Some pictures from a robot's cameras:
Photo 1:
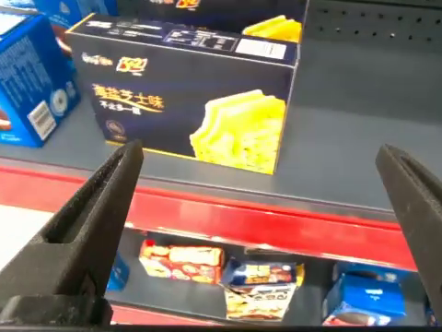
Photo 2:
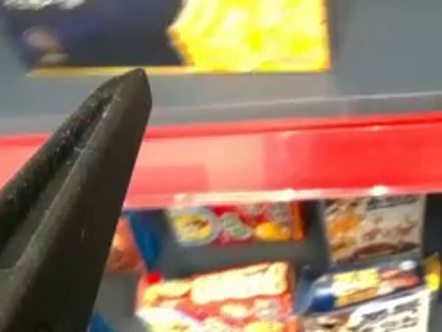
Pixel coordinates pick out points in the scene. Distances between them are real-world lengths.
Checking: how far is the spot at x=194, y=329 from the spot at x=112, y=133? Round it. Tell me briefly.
I'd say 0.54 m.
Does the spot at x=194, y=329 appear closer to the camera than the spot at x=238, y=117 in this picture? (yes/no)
No
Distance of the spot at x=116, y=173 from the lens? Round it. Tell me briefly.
0.11 m from the camera.
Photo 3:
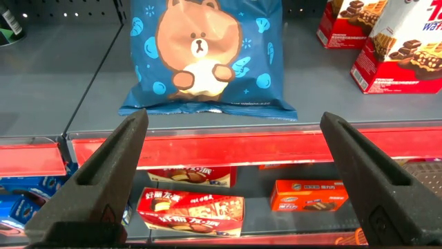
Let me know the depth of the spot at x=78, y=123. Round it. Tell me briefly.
It's about 0.27 m away.
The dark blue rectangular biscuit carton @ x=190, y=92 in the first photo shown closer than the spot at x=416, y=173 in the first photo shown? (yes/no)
No
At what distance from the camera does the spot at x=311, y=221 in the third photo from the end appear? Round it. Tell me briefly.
Its depth is about 0.24 m.
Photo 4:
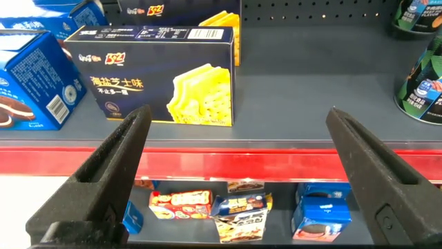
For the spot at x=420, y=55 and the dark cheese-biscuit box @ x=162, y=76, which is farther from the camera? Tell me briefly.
My answer is the spot at x=420, y=55.
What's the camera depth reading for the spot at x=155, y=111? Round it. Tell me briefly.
The depth is 0.26 m.
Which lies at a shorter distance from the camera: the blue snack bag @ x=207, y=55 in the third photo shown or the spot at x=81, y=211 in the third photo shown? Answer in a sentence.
The spot at x=81, y=211 in the third photo shown sits closer.
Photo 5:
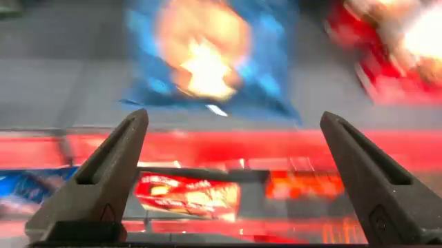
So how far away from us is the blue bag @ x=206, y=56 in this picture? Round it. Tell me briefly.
Roughly 0.22 m.
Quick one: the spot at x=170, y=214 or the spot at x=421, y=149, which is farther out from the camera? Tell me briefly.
Probably the spot at x=170, y=214.
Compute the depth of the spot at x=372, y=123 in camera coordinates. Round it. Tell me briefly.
It's about 0.27 m away.
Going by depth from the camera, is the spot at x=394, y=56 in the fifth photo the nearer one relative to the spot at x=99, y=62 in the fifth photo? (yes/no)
Yes
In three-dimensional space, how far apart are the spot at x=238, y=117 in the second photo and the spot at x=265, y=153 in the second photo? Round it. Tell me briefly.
The distance is about 0.02 m.
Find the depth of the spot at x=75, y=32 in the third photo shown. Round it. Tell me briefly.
Maybe 0.42 m.
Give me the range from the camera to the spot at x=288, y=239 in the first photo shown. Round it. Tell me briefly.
Its depth is about 0.25 m.
